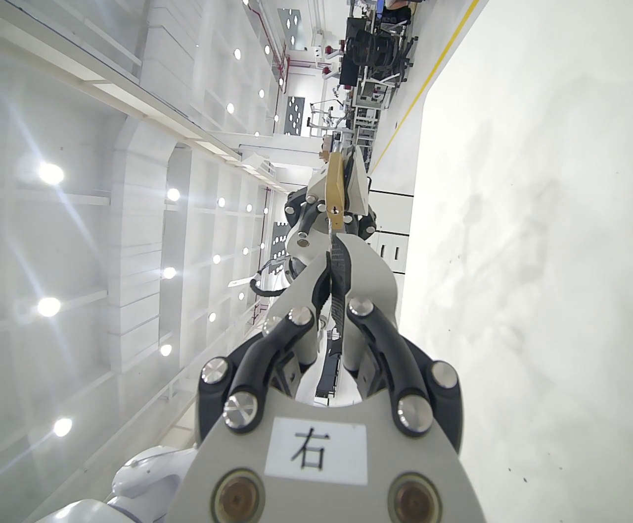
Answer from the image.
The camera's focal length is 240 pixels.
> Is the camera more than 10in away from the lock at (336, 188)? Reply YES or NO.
NO
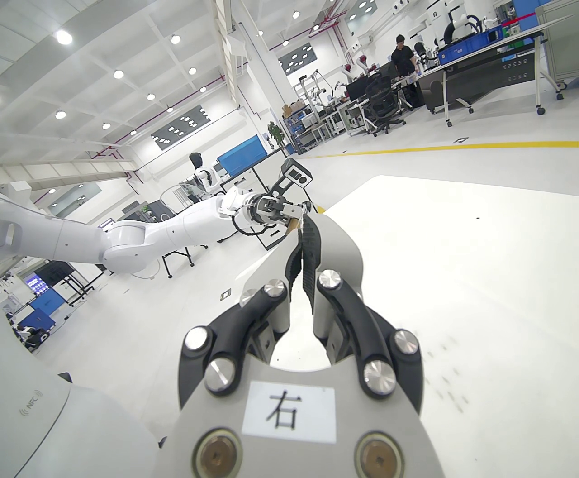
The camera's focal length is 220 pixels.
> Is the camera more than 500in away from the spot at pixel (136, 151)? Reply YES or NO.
NO
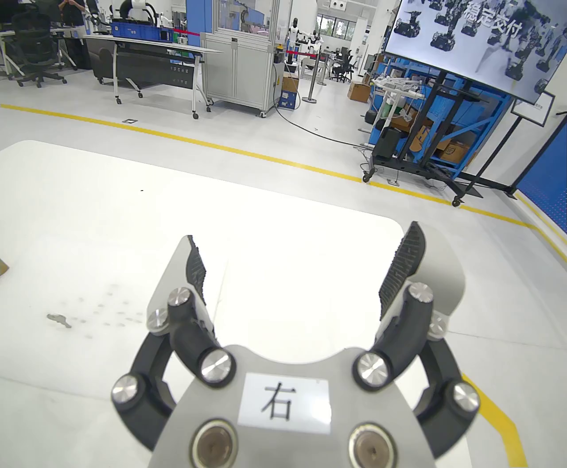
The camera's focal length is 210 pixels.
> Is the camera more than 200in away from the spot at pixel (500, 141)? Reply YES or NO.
NO
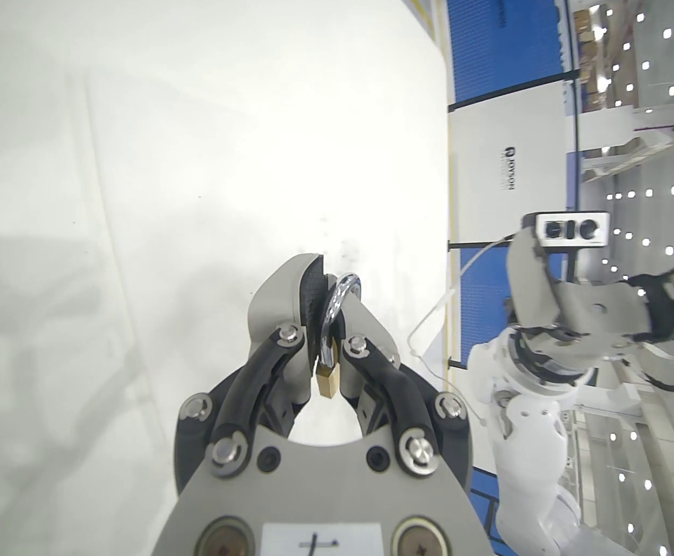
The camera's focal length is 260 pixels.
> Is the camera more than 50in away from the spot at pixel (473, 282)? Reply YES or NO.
YES
